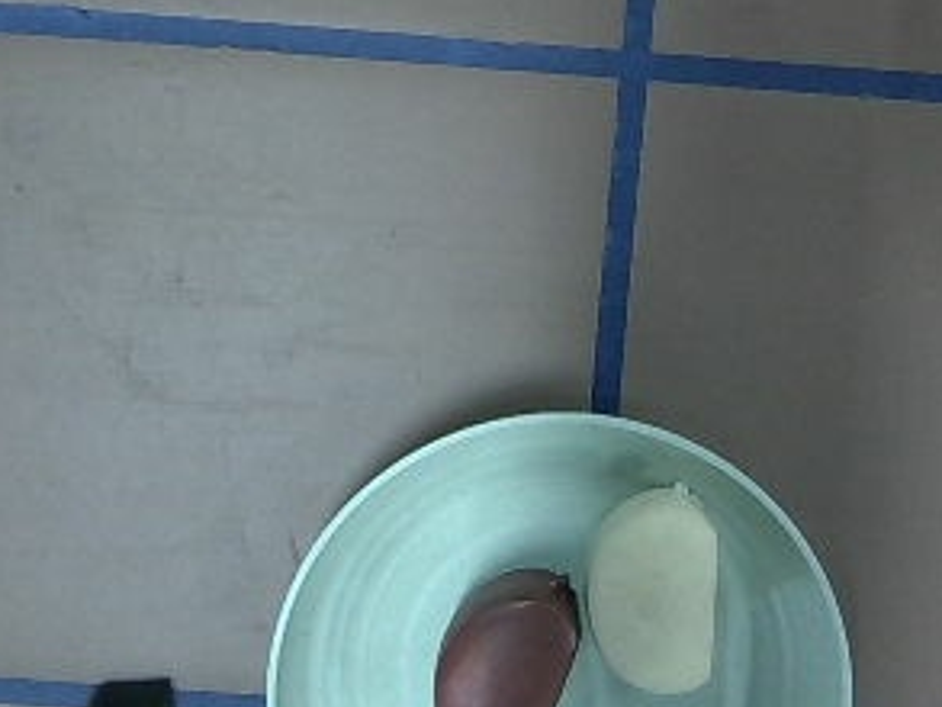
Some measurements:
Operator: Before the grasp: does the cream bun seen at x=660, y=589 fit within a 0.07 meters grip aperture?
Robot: Yes
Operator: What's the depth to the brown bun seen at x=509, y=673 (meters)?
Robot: 0.491
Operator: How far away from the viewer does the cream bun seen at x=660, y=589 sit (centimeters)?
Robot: 50.6
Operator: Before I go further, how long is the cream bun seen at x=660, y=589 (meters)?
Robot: 0.068
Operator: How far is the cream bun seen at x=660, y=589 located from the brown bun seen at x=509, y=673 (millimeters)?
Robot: 58
